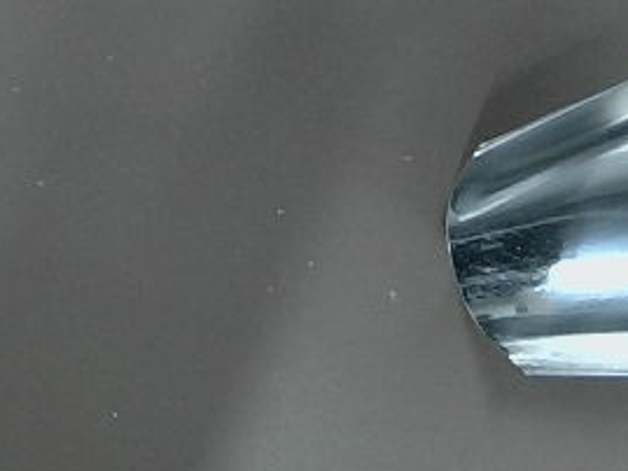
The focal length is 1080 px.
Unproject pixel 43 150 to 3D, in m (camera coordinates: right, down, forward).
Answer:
(-0.085, -0.027, 0.343)

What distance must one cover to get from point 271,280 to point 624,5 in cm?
14.2

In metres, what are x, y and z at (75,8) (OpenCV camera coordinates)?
(-0.076, -0.072, 0.340)

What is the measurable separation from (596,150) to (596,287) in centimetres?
4.2

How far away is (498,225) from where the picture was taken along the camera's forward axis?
33.1 centimetres

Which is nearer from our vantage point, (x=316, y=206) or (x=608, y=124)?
(x=608, y=124)

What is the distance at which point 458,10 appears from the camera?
337 millimetres

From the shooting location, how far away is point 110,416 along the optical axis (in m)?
0.35

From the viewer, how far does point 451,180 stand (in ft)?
1.12

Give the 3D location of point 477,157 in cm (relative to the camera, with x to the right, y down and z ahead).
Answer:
(5.1, -2.4, 33.2)

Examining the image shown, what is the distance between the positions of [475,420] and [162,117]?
0.448ft

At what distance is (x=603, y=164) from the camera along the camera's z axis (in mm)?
321

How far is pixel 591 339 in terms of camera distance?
0.33 metres

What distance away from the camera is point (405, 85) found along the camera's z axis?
339 mm

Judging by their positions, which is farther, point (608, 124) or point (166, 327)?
point (166, 327)

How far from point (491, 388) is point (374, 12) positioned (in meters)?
0.12

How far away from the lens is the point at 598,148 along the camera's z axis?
1.051 feet

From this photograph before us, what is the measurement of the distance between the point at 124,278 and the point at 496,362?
119 mm

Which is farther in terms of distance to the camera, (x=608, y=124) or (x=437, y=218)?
(x=437, y=218)

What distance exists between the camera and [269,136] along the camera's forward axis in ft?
1.12
